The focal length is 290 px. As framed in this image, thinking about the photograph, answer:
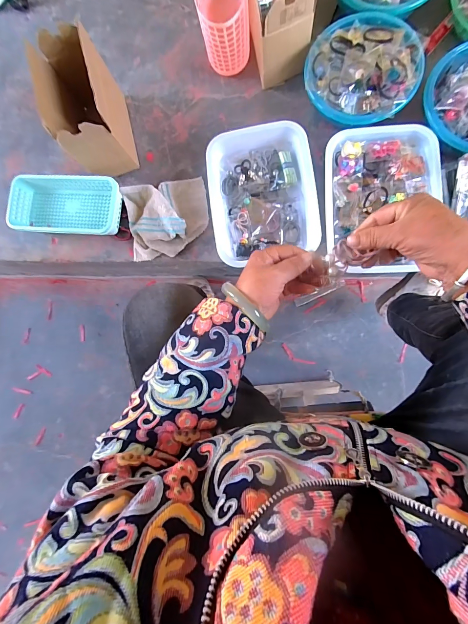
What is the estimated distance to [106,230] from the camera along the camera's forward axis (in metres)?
0.656

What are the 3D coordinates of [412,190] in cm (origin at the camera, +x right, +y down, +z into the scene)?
(35.5, -24.2, 58.4)

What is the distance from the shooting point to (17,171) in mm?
747

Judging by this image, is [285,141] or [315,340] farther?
[315,340]

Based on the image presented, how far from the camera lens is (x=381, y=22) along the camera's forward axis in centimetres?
59.6

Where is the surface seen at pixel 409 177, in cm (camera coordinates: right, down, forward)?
(35.0, -26.8, 58.5)

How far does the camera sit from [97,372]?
0.889 meters

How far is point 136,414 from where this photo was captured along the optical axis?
12.51 inches

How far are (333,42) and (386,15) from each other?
0.123 metres

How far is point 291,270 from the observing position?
1.089 ft

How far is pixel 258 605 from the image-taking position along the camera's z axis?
12.3 cm

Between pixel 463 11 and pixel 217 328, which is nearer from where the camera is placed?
pixel 217 328

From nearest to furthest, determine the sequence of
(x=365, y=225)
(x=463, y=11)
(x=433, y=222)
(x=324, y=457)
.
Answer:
(x=324, y=457) < (x=433, y=222) < (x=365, y=225) < (x=463, y=11)

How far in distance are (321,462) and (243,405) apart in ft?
0.799

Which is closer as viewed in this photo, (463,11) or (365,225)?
(365,225)

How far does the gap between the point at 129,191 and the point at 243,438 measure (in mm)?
644

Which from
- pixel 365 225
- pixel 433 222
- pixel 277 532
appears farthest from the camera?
pixel 365 225

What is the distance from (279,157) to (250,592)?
2.292 feet

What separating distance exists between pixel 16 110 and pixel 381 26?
34.05 inches

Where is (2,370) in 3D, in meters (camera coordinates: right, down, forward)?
(-0.717, 0.181, 0.908)

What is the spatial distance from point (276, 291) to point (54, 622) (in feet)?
0.939

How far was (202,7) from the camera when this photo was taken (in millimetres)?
706

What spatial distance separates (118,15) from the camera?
2.390 ft
